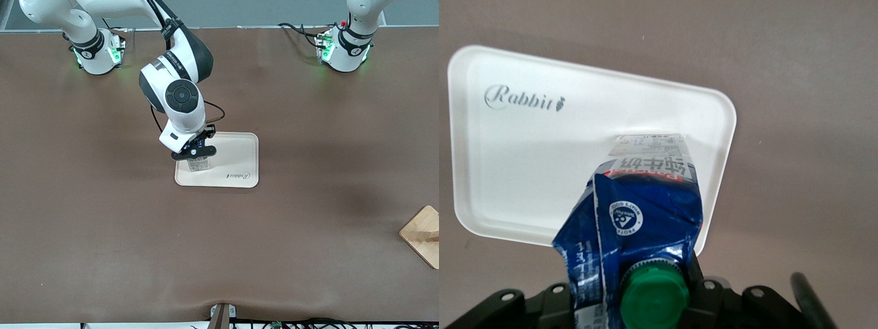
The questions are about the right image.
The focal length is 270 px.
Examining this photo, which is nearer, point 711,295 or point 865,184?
point 711,295

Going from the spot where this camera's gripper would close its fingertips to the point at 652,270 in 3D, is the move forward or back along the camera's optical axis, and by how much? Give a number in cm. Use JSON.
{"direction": "back", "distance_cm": 5.7}

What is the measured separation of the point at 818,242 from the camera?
346mm

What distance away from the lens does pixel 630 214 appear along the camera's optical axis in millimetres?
118

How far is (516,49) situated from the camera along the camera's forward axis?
272 millimetres

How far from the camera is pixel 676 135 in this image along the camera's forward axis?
28.8 cm

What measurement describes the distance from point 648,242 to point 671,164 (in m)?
0.06

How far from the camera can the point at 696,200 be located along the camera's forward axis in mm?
128

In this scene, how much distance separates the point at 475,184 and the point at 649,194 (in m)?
0.28

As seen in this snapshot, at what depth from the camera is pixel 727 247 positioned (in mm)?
346

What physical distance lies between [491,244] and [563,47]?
0.26 meters

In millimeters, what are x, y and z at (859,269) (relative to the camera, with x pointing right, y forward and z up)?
(273, 360, -143)

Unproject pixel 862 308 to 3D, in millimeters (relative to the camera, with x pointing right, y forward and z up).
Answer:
(291, 380, -205)

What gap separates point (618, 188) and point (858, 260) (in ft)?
1.27

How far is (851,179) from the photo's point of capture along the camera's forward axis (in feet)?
1.05

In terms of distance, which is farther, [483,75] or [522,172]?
[522,172]

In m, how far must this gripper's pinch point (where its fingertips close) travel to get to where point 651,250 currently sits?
0.06

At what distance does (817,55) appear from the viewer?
27.9cm

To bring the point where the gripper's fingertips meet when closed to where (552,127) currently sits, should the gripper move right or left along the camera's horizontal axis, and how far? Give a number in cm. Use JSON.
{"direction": "left", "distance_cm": 10.8}

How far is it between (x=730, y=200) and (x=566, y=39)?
0.26 meters

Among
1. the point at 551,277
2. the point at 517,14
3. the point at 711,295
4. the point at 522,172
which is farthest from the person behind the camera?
the point at 551,277

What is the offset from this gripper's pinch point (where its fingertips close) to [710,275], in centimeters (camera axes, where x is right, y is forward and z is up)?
(7.9, 19.4, -9.0)

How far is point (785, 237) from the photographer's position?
1.126 ft

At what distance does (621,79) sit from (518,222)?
0.707ft

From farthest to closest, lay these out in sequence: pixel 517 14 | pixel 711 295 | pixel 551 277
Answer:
pixel 551 277
pixel 517 14
pixel 711 295

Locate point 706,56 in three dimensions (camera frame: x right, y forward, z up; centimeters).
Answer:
(4.8, 27.8, 11.4)

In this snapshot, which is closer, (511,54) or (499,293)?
(499,293)
